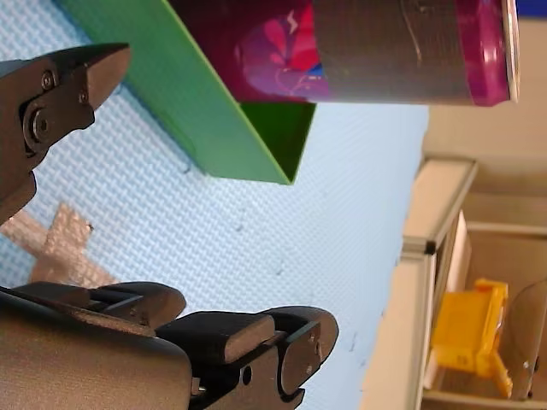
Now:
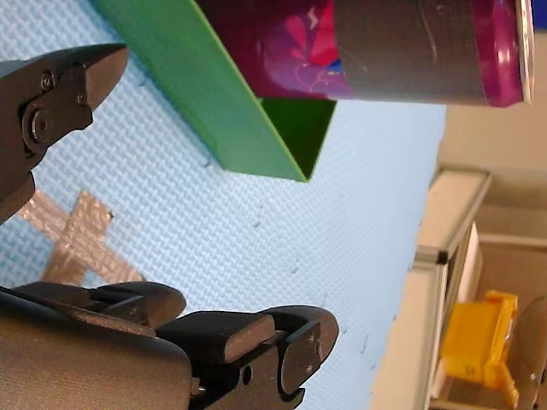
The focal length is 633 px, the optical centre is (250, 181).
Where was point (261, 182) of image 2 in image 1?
[242, 185]
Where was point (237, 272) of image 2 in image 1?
[221, 277]
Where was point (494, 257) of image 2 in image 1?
[483, 246]
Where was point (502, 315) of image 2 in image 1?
[493, 304]
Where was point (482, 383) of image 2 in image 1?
[475, 373]
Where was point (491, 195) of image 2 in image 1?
[477, 183]
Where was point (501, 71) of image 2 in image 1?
[487, 70]
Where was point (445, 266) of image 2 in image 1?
[433, 256]
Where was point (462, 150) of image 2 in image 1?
[447, 139]
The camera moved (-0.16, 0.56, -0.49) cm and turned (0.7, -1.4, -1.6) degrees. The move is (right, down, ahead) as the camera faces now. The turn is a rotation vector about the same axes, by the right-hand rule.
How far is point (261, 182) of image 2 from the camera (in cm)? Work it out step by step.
In image 1: (242, 185)
Lens distortion: small
Corrected for the turn = (242, 185) rotated by (-0.7, 1.4, 1.6) degrees = (257, 193)
Shift in y = 193 − 182 = 11 px
Pixels from centre = 193 − 181 = 12 px
Depth = (focal length × move down − pixels from centre × move ahead) / shift = (633 × 0.56 − 12 × (-0.49)) / 11 = (354.48 − (-5.88)) / 11 = 360.36 / 11 = 32.8 cm
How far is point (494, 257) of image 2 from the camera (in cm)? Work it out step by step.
In image 1: (483, 246)
Lens distortion: too large to triangulate
Depth ≈ 166.9 cm
